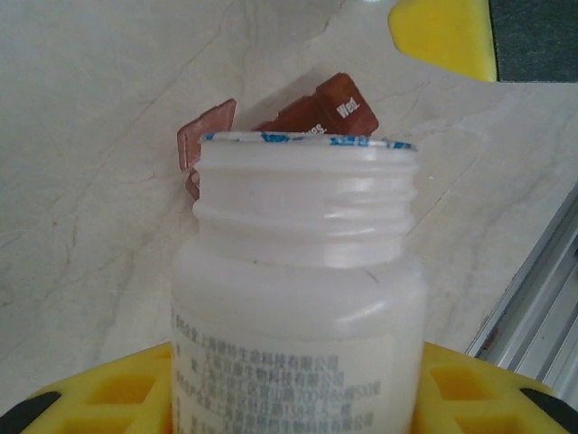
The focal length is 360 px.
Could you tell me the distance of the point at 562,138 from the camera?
0.315m

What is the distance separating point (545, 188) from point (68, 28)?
0.360 meters

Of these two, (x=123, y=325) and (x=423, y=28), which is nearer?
(x=423, y=28)

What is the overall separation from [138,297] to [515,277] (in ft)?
0.892

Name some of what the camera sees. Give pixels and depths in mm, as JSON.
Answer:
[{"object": "white plastic bottle", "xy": [298, 299], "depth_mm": 50}]

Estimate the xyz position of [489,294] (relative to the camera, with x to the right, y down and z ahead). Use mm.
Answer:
(153, 57, 262)

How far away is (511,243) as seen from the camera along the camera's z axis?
277 mm

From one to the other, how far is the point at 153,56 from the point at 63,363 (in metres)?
0.157

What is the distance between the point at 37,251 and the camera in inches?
6.25

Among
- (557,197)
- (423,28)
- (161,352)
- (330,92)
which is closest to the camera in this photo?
(161,352)

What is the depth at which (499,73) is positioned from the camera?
0.106 metres

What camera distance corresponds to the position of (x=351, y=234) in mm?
53

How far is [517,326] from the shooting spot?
267 millimetres

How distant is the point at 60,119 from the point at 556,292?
0.368m

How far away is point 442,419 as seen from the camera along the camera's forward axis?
0.181 ft

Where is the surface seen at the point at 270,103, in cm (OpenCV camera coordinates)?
(-0.8, -6.8, 21.0)

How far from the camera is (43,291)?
0.158 meters

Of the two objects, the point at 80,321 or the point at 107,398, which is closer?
the point at 107,398
